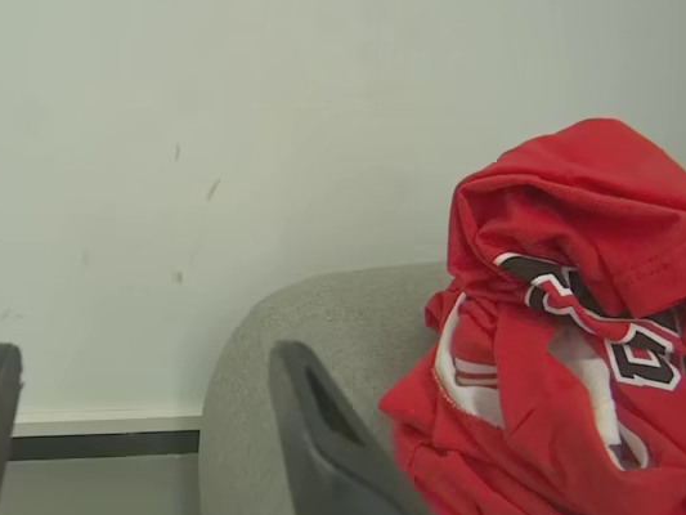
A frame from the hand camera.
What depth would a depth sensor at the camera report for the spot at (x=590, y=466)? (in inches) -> 9.2 in
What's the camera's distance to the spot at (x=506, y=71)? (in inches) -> 22.7 in
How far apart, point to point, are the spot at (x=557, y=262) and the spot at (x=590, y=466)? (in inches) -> 3.4 in
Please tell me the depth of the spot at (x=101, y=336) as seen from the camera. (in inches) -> 23.3 in
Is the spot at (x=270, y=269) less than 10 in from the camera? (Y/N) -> N
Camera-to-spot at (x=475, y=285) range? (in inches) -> 11.9 in
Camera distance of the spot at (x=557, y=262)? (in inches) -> 11.2 in
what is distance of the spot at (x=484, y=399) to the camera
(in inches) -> 10.9 in
